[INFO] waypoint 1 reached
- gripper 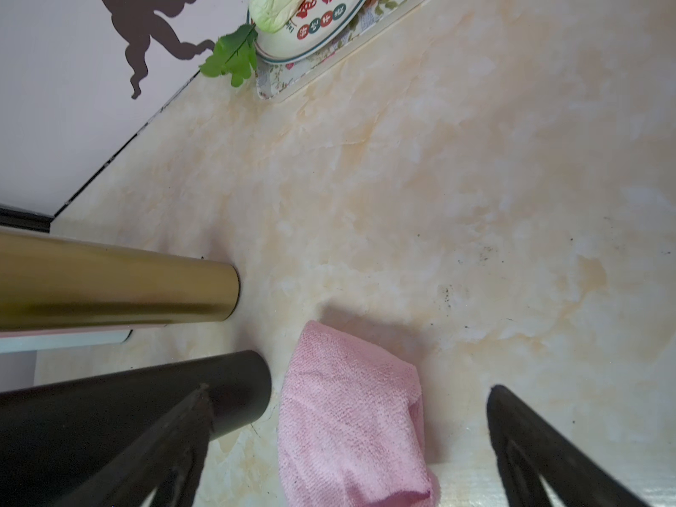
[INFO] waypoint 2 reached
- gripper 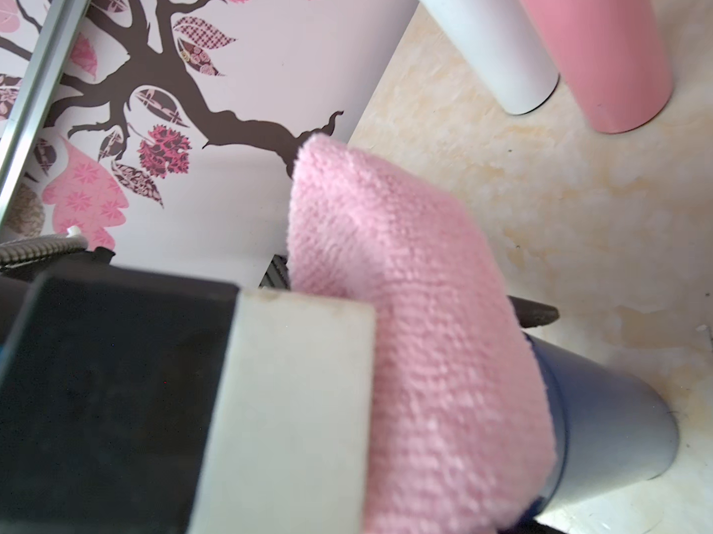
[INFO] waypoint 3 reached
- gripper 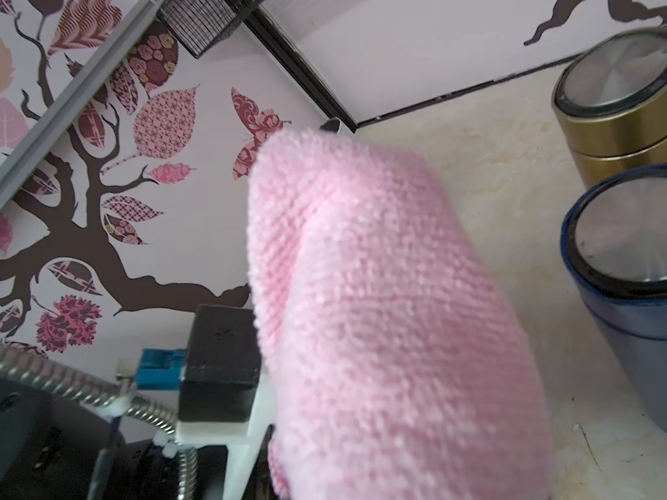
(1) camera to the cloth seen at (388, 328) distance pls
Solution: 5.3 centimetres
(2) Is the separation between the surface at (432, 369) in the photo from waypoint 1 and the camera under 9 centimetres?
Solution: no
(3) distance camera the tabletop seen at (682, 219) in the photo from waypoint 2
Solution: 23.8 centimetres
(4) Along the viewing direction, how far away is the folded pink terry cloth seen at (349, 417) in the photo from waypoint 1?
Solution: 20.1 centimetres
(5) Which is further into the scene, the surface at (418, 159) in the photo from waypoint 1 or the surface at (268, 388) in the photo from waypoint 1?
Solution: the surface at (268, 388) in the photo from waypoint 1
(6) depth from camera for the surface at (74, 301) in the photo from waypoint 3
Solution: 62.9 centimetres
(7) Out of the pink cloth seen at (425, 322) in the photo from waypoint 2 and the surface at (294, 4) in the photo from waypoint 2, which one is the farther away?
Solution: the surface at (294, 4) in the photo from waypoint 2
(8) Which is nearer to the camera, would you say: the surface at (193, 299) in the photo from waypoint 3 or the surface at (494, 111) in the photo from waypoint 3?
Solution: the surface at (494, 111) in the photo from waypoint 3
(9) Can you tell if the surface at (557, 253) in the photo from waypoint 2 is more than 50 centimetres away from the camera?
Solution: no
